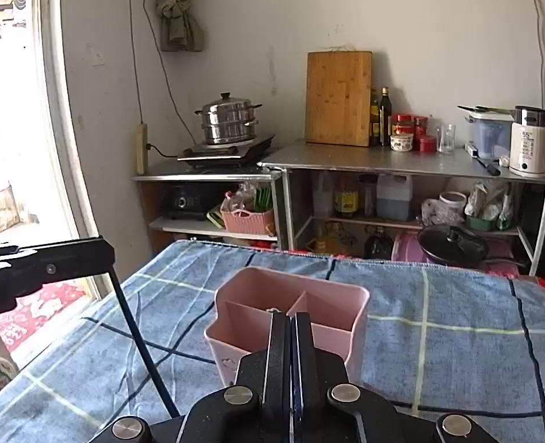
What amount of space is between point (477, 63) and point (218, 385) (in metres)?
1.579

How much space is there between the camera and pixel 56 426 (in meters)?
0.333

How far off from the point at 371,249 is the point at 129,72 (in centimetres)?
143.4

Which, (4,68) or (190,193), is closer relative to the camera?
(190,193)

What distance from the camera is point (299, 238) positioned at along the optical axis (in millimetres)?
1533

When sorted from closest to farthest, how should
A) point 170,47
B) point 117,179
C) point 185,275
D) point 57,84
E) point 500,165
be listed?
point 185,275 → point 500,165 → point 57,84 → point 117,179 → point 170,47

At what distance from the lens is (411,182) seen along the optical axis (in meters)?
1.475

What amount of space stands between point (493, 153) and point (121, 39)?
1.674m

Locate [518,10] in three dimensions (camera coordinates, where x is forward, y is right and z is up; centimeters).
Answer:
(107.7, 107.2, 95.7)

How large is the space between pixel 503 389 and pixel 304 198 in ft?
4.226

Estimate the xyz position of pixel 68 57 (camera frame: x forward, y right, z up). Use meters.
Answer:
(1.159, -0.833, 0.673)

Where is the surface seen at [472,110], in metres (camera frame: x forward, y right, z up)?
(1.186, 0.778, 0.443)

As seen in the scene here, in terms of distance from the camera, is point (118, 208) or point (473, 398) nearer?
point (473, 398)

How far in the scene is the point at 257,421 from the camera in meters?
0.073

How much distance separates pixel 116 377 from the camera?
418 mm

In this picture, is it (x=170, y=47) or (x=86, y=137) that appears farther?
(x=170, y=47)

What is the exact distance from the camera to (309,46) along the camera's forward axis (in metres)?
1.539

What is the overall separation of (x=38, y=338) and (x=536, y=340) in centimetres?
180.3

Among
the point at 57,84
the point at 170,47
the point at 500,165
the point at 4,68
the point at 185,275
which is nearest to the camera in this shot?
the point at 185,275

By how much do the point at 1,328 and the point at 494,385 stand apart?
2226mm

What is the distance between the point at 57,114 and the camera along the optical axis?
1236 millimetres

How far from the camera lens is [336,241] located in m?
1.702

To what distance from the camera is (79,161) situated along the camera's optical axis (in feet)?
4.278
